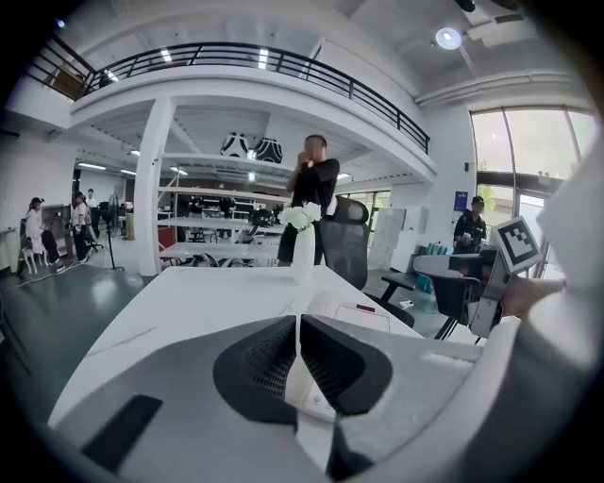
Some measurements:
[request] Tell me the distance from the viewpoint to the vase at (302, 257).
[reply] 17.6 in
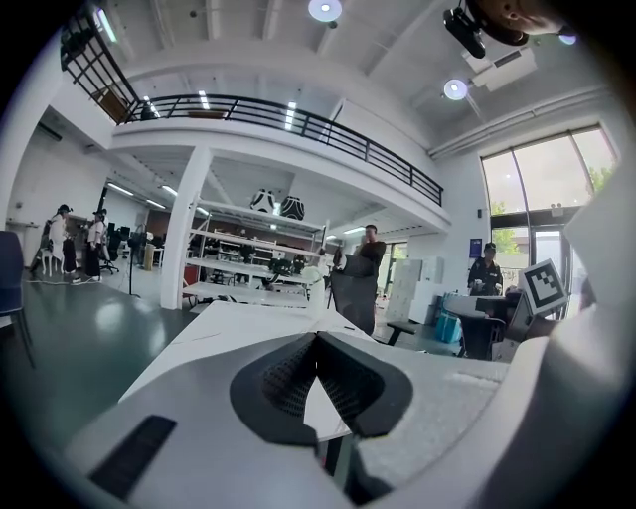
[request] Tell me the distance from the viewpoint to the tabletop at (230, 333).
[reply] 17.1 in
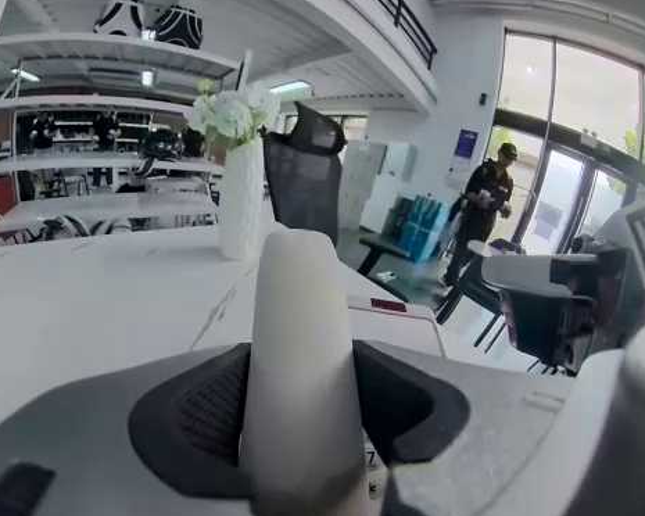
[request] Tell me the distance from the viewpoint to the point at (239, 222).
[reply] 11.8 in
